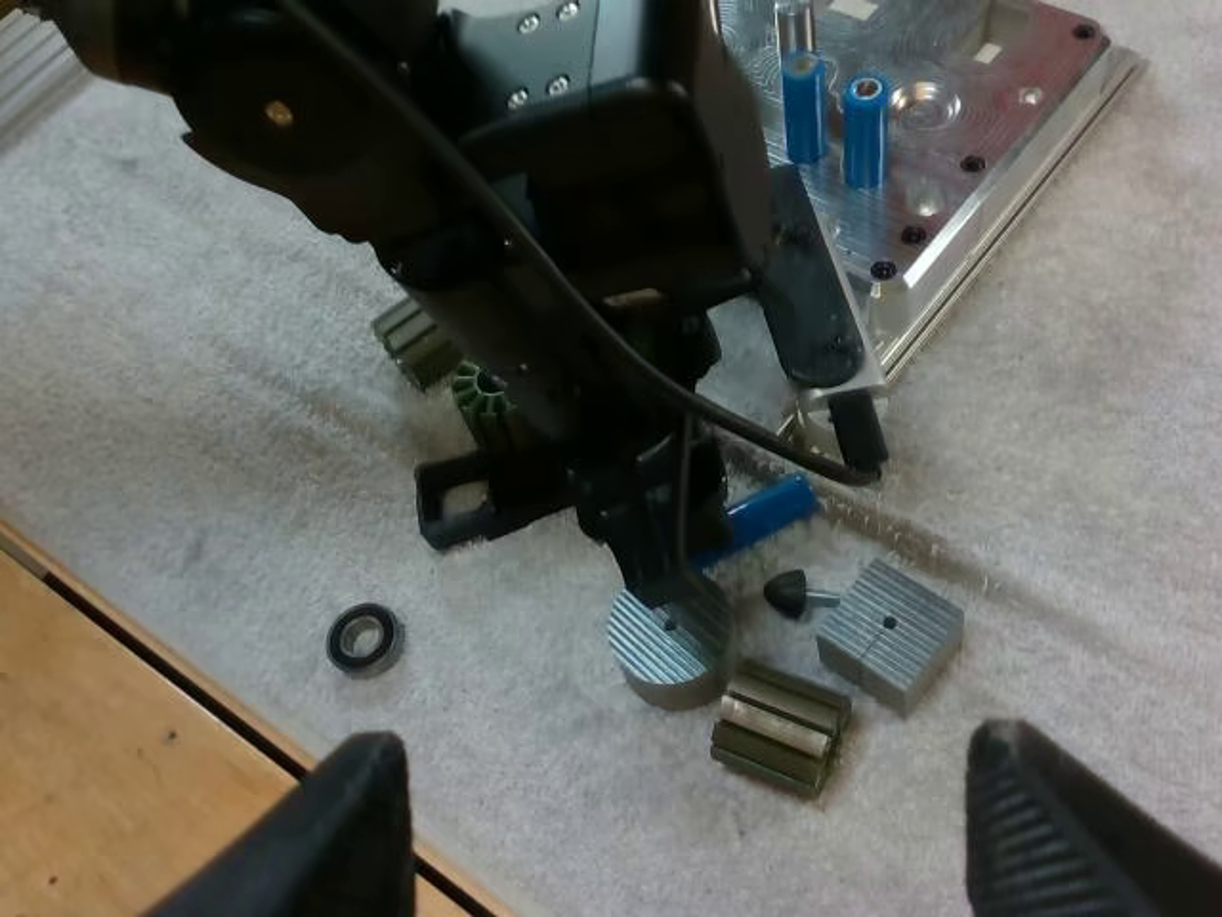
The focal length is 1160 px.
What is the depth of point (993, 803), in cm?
10.6
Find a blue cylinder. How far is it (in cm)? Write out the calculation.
Pixel: (867, 94)
Edges: (865, 73), (865, 188)
Span in pixels = 188 - 73 = 115 px
True span ≈ 4.9 cm
Depth = focal length × true span / span in pixels = 1160 × 4.9 / 115 = 49.4 cm
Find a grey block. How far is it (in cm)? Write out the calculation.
Pixel: (892, 631)
Edges: (840, 603), (941, 669)
Span in pixels = √((941 - 840)² + (669 - 603)²) = 121 px
True span ≈ 4.4 cm
Depth = focal length × true span / span in pixels = 1160 × 4.4 / 121 = 42.2 cm
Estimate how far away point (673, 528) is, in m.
0.368
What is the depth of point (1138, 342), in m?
0.507
